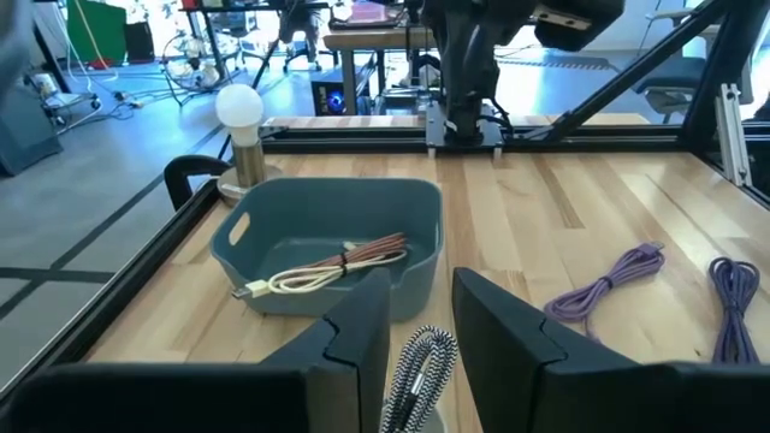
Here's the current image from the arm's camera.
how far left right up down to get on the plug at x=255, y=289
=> 119mm to the left, 106mm down
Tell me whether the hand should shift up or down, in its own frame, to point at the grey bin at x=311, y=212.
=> down
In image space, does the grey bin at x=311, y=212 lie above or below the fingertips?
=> above
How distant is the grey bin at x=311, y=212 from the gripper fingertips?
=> 356mm
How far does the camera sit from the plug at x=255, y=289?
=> 318mm
